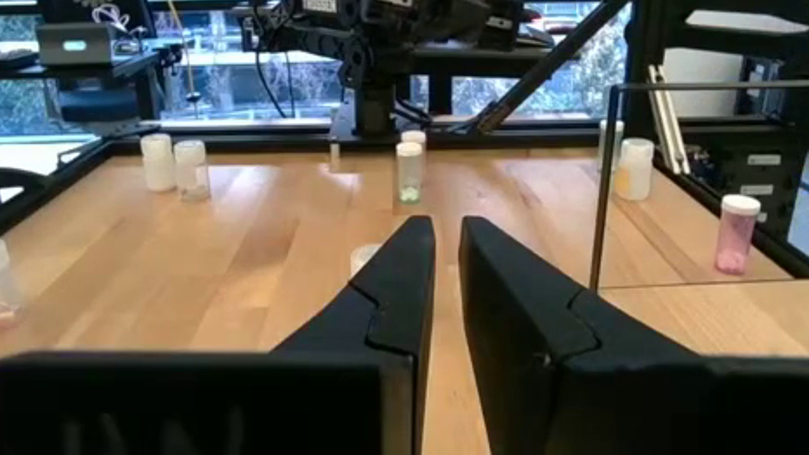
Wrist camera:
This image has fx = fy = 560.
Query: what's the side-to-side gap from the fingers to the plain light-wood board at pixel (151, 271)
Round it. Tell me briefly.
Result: Close to 23 centimeters to the left.
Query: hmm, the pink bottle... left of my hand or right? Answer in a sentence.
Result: Pretty sure it's right.
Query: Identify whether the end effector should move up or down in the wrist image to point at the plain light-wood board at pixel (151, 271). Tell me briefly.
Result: Needs to go down.
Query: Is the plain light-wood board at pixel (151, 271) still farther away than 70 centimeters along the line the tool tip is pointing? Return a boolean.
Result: False
